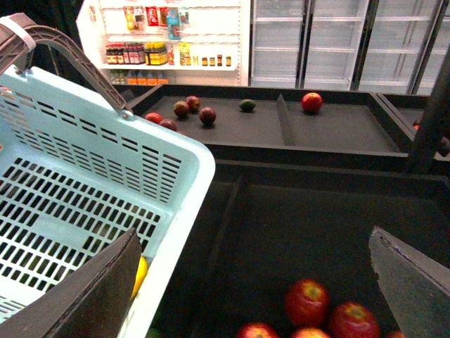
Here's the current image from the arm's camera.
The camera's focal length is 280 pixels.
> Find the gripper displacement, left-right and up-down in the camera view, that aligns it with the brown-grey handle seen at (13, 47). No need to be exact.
185 millimeters left, 44 millimeters up
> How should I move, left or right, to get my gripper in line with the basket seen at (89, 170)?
Left
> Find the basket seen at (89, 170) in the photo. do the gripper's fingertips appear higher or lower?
Lower
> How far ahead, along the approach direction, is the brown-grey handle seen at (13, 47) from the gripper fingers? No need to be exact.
176 millimeters
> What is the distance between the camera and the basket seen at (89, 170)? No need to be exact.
465 millimeters
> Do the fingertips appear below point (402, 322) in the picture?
No
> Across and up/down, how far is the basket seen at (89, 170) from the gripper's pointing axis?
236 millimeters left, 161 millimeters down
